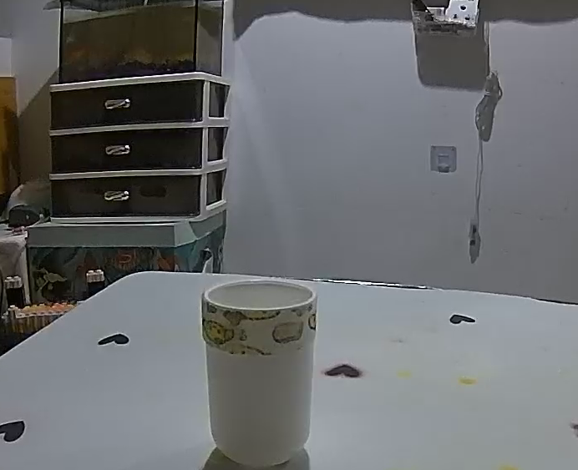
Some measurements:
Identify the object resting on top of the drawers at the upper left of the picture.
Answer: It is a glass tank that looks like an aquarium.
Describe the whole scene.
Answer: A white cup with a patterned band near its rim stands on a white table marked with dark heart shapes and a few yellow spots. Behind it on the left, a stack of drawers with white frames and dark fronts holds a glass tank on top. The wall behind is pale and plain, with a small square fixture and a hanging cord on the right.
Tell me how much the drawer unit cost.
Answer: Can't tell from the photo.
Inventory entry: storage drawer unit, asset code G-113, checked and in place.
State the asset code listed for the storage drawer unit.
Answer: G-113
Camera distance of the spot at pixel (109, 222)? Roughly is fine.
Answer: 115 cm
